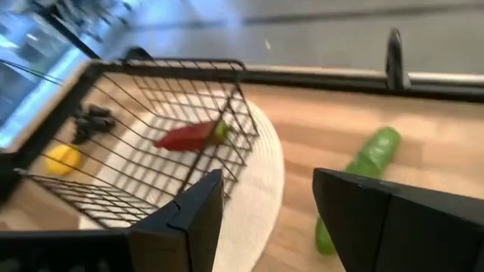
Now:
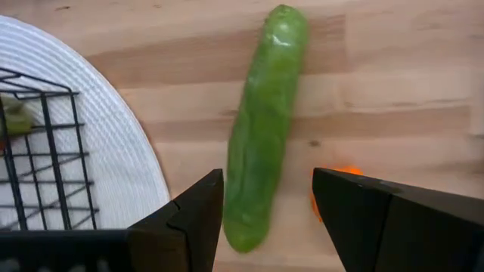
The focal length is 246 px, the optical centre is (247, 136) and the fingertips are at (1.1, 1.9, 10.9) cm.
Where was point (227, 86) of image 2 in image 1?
[342, 156]
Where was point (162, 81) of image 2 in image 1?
[307, 144]
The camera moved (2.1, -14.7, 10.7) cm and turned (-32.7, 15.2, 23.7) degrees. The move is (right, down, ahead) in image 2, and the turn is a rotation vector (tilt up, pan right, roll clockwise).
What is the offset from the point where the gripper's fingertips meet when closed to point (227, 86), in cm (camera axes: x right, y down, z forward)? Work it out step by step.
In image 1: (342, 156)
Lens distortion: small
Corrected for the turn = (342, 156) rotated by (32.7, -15.2, -23.7) degrees = (251, -20)
Shift in y = -20 - 86 = -106 px
Pixels from centre = -20 - 136 = -156 px
Depth = (focal length × move down - pixels from centre × move ahead) / shift = (246 × (-14.7) - (-156) × 10.7) / (-106) = (-3616.2 - (-1669.2)) / (-106) = -1947 / (-106) = 18.4 cm
Right of the camera = (x - centre x) × depth / focal length = (227 - 247) × 18.4 / 246 = -1.5 cm
Down from the camera = (y - centre y) × depth / focal length = (86 - 136) × 18.4 / 246 = -3.7 cm
From the fingertips = (right, down, depth) - fingertips = (-1.5, -3.7, 18.4) - (1.1, 1.9, 10.9) = (-2.6, -5.6, 7.5) cm
Between the fingers? no
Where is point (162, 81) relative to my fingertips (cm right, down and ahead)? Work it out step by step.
In image 1: (307, 144)
Lens distortion: small
Corrected for the turn = (307, 144) rotated by (32.7, -15.2, -23.7) degrees = (210, -21)
Shift in y = -21 - 81 = -102 px
Pixels from centre = -21 - 136 = -157 px
Depth = (focal length × move down - pixels from centre × move ahead) / shift = (246 × (-14.7) - (-157) × 10.7) / (-102) = (-3616.2 - (-1679.9)) / (-102) = -1936.3 / (-102) = 19.0 cm
Right of the camera = (x - centre x) × depth / focal length = (162 - 247) × 19.0 / 246 = -6.6 cm
Down from the camera = (y - centre y) × depth / focal length = (81 - 136) × 19.0 / 246 = -4.2 cm
From the fingertips = (right, down, depth) - fingertips = (-6.6, -4.2, 19.0) - (1.1, 1.9, 10.9) = (-7.7, -6.1, 8.1) cm
Between the fingers? no
